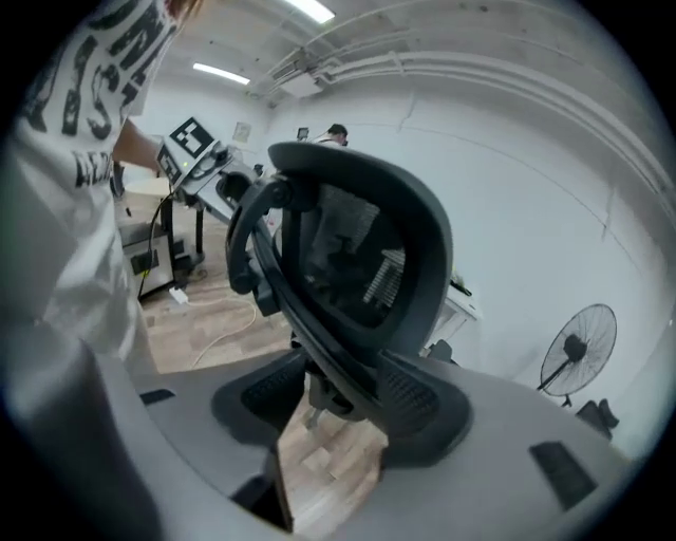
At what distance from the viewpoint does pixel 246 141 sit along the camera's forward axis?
3.27 m

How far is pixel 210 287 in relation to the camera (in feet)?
3.56

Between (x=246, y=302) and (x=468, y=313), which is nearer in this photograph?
(x=468, y=313)

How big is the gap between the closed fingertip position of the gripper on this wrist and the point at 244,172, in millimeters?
305

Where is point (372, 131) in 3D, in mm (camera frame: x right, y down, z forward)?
(444, -1815, 1675)

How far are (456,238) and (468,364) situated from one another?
1325mm

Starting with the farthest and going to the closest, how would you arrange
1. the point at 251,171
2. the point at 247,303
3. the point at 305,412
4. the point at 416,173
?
the point at 416,173 → the point at 247,303 → the point at 305,412 → the point at 251,171

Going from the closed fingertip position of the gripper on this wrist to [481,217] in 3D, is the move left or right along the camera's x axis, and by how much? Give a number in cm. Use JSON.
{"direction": "right", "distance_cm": 130.1}

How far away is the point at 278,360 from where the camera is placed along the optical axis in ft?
0.26

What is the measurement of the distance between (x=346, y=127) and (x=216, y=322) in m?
2.86

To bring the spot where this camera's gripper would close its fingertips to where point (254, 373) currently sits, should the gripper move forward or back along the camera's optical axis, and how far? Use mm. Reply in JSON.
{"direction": "back", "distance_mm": 46}

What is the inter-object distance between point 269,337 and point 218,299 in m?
0.52

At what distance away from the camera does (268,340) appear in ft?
3.15

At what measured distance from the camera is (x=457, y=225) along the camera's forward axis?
1.26 metres

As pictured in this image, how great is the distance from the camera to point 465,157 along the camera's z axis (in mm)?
1101

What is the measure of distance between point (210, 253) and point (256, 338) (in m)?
1.16

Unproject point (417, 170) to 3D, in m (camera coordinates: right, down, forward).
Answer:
(0.843, -1.055, 1.429)

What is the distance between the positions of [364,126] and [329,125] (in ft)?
2.63

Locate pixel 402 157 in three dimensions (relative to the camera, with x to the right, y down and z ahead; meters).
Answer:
(0.726, -1.260, 1.502)

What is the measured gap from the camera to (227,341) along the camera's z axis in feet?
2.69

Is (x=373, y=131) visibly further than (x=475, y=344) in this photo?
Yes

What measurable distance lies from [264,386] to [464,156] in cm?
199.6

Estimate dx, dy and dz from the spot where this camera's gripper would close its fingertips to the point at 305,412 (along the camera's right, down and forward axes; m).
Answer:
(-0.167, 0.711, 0.564)

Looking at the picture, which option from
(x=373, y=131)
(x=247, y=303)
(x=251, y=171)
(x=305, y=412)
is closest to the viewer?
(x=251, y=171)

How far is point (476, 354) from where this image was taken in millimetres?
1201

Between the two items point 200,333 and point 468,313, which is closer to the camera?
point 200,333

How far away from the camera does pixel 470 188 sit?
3.718 feet
